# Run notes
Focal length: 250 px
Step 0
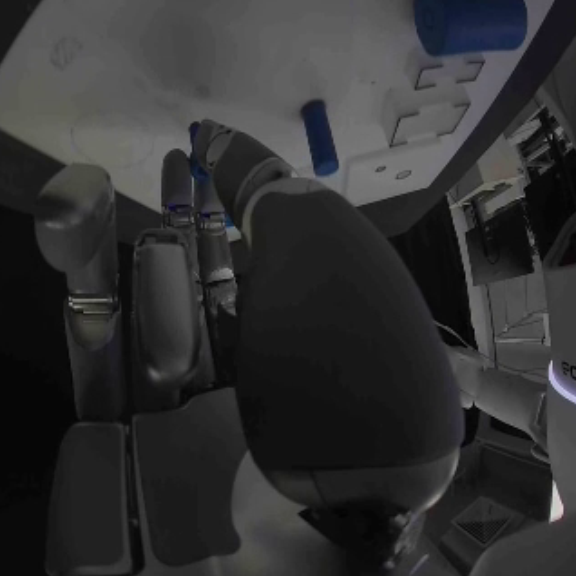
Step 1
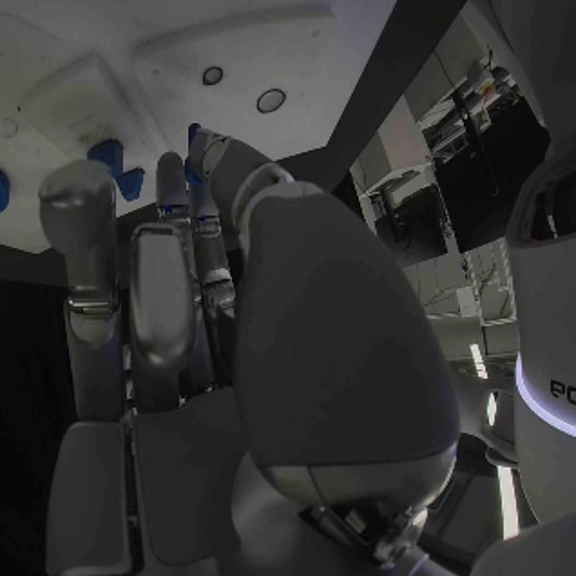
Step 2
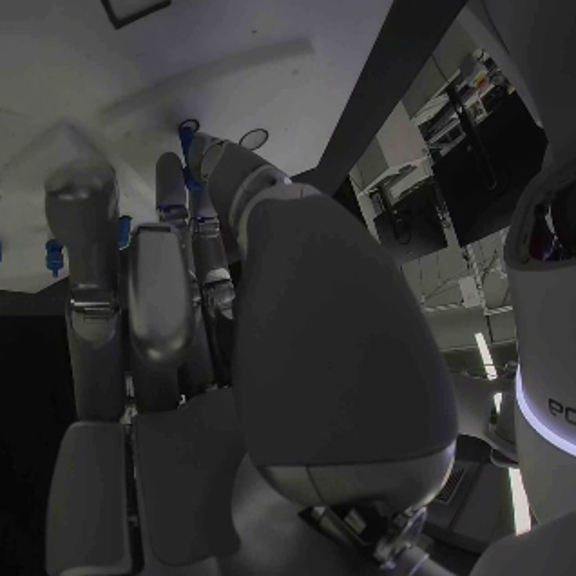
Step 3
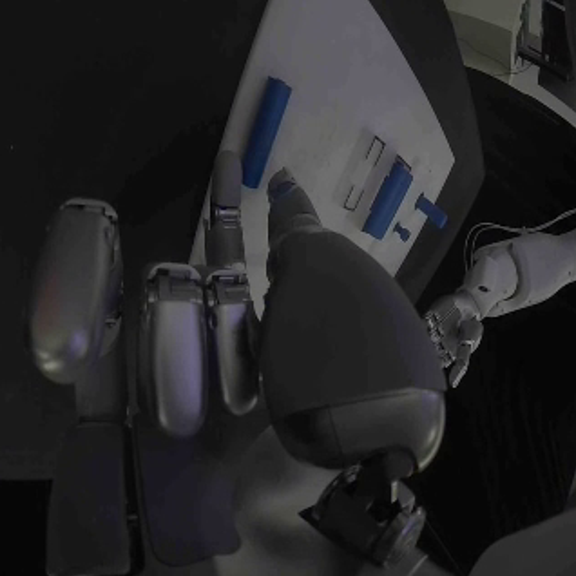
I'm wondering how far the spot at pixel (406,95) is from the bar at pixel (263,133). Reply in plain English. Taking depth into account, the bar at pixel (263,133) and the spot at pixel (406,95) are 165 millimeters apart.
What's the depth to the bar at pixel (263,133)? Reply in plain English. The distance from the camera to the bar at pixel (263,133) is 116 millimeters.
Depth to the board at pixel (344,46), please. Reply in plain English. Looking through the camera, the board at pixel (344,46) is about 126 millimeters away.
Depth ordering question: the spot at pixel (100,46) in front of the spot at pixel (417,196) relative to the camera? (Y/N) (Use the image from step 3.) Y
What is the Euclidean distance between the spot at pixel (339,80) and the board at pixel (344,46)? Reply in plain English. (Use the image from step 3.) Measured point to point, the spot at pixel (339,80) and the board at pixel (344,46) are 20 millimeters apart.
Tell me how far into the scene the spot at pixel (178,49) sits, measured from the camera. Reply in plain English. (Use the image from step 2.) The range from the camera to the spot at pixel (178,49) is 72 millimeters.
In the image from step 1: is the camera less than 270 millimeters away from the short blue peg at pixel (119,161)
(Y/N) Y
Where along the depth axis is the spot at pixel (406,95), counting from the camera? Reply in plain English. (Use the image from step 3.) The picture puts the spot at pixel (406,95) at a depth of 187 millimeters.
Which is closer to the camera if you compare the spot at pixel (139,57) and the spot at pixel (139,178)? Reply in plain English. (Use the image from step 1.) Of the spot at pixel (139,178) and the spot at pixel (139,57), the one nearer the lens is the spot at pixel (139,57).
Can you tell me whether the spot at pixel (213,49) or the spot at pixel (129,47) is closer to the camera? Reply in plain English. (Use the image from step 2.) Of the spot at pixel (213,49) and the spot at pixel (129,47), the shallower in depth is the spot at pixel (129,47).
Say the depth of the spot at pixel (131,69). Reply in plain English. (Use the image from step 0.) The camera is separated from the spot at pixel (131,69) by 79 millimeters.
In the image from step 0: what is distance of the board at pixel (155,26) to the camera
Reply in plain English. Looking through the camera, the board at pixel (155,26) is about 64 millimeters away.
